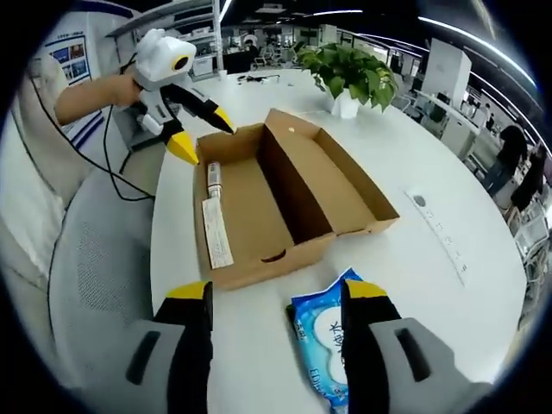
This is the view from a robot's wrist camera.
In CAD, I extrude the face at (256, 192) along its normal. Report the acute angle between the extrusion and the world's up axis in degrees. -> 0°
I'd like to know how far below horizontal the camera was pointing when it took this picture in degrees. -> 52°
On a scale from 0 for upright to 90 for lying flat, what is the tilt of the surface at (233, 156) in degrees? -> 3°
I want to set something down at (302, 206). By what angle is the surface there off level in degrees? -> 80°
